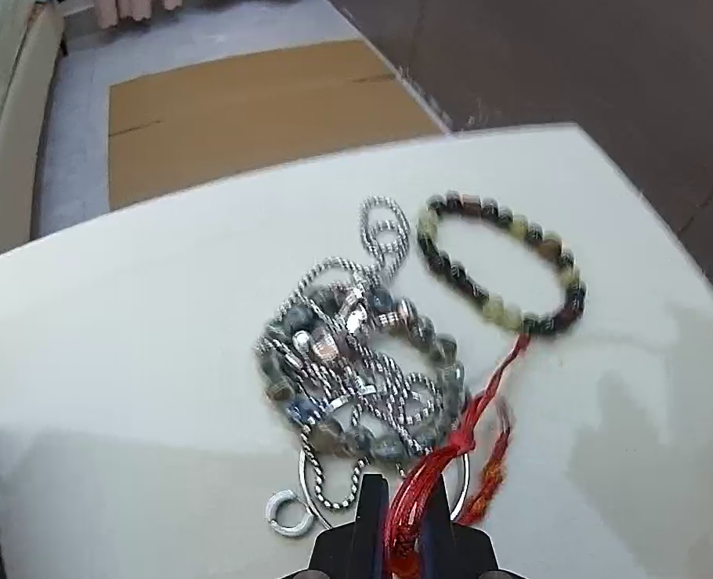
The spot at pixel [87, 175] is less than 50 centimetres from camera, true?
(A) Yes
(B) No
B
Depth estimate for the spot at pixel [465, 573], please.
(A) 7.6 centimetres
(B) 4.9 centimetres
A
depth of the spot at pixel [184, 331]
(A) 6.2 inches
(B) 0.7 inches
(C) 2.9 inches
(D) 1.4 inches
A
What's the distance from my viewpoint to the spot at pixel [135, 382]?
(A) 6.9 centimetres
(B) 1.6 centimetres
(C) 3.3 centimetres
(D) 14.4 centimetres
D
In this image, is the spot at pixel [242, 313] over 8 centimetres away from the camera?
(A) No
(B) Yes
B
